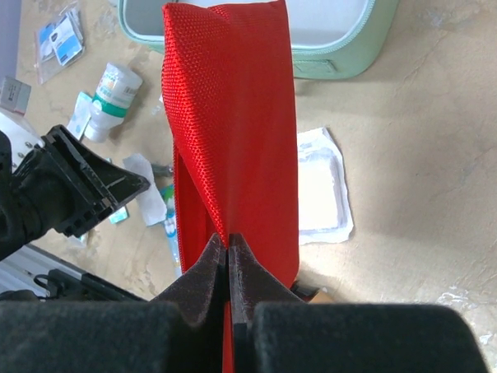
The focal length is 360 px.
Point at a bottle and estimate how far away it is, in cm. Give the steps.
Location: (118, 84)
Edge pixels: (91, 140), (127, 67)
Size in pixels = sqrt((127 - 91)**2 + (140 - 67)**2) = 81 px
Physical size ~ 10.4 cm
Distance from the camera = focal length * physical size / size in pixels = 360 * 10.4 / 81 = 46.2 cm
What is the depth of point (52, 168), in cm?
32.0
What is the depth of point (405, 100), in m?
0.312
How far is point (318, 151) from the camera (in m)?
0.348
